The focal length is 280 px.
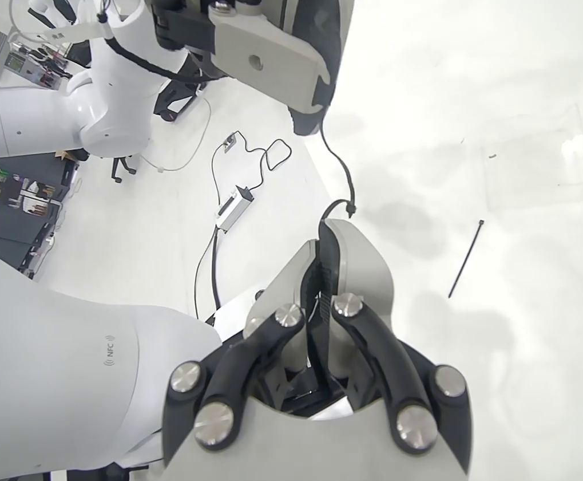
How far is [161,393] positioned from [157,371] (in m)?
0.029

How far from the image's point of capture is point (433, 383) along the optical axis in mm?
67

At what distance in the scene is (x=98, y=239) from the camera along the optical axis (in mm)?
2973

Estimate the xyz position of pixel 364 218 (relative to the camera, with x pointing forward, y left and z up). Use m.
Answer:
(0.393, -0.112, 0.033)

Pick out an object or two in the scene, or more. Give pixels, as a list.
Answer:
- zip tie [351,191]

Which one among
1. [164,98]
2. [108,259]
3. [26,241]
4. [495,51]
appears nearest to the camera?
[495,51]

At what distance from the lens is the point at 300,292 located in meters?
0.095

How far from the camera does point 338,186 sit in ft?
1.424

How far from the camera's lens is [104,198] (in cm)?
319.1

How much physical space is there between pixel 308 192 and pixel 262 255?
0.387 m

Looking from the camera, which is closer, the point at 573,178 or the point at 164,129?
the point at 573,178

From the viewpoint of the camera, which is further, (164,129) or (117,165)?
(117,165)

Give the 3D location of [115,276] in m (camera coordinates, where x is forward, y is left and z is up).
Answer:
(2.462, 1.506, -0.310)

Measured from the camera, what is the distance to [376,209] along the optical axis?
0.384 metres

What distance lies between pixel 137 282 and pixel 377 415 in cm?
244.4

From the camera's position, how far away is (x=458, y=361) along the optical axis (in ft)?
0.916

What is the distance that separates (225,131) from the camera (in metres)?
2.017

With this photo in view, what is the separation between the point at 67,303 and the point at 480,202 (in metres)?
0.520
